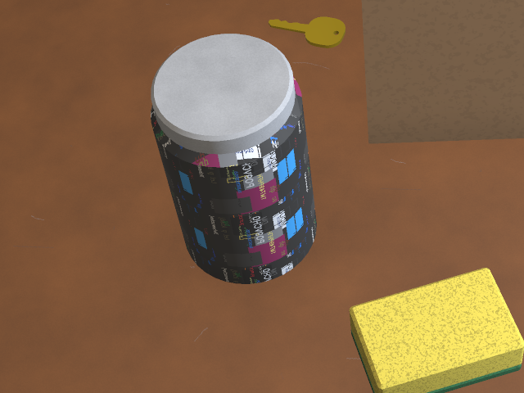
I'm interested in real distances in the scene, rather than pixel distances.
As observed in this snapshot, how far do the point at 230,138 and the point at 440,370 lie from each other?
17.4cm

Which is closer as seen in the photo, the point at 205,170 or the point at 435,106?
the point at 205,170

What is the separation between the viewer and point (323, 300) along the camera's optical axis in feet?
2.29

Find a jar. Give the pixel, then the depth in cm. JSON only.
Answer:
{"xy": [236, 156], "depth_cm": 60.8}

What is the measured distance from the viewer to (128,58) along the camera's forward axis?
2.752ft

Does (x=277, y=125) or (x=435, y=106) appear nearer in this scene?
(x=277, y=125)

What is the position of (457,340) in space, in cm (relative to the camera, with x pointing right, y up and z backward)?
(11.0, -8.1, -63.7)

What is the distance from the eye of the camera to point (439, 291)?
657 millimetres

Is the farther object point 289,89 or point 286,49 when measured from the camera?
point 286,49

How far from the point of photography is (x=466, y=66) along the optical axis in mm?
702

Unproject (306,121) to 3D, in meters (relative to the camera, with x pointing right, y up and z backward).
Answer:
(0.031, 0.052, -0.784)

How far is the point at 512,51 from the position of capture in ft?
2.26

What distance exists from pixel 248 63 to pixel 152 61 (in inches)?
8.78

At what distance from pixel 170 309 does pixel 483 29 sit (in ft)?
0.84

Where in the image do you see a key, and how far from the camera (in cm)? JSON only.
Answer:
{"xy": [316, 30], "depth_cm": 83.1}

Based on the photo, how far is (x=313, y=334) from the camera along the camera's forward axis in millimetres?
683

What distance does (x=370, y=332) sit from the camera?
64.6 centimetres

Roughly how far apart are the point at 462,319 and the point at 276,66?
17.8 cm

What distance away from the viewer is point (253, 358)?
0.68m
